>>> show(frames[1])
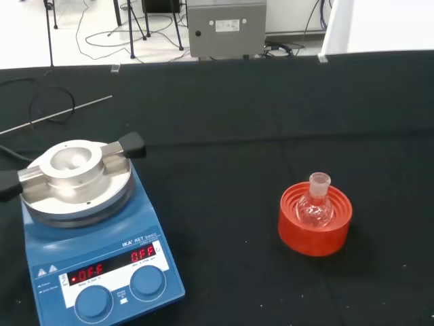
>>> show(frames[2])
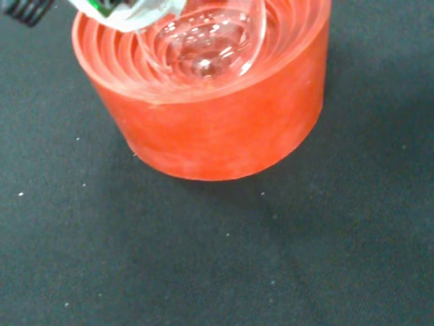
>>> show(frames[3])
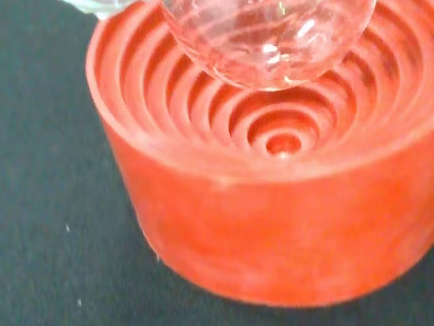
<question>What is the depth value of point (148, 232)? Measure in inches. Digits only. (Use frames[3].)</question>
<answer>6.9</answer>
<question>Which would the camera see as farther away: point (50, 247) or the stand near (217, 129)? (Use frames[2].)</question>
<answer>point (50, 247)</answer>
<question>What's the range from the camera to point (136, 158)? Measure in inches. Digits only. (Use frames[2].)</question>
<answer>7.1</answer>
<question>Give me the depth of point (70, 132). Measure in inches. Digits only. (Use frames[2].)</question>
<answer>7.7</answer>
